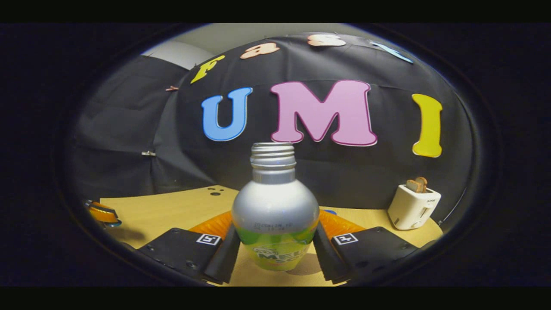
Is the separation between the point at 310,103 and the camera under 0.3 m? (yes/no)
no
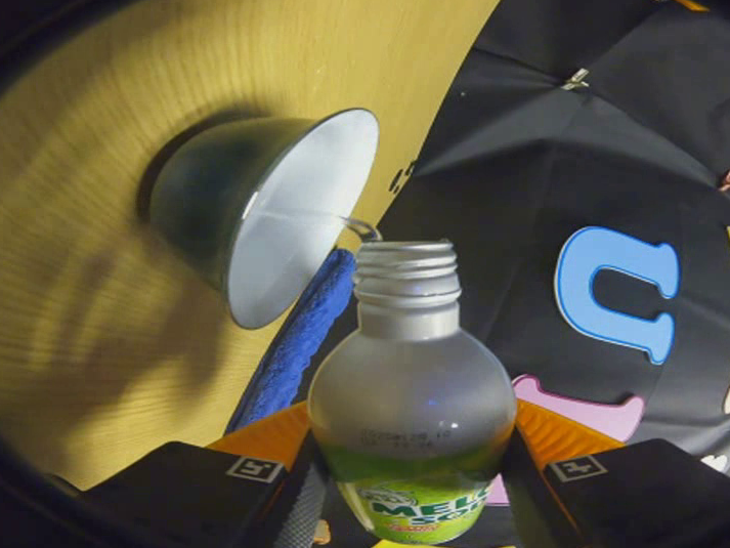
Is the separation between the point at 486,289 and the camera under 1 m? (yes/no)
yes
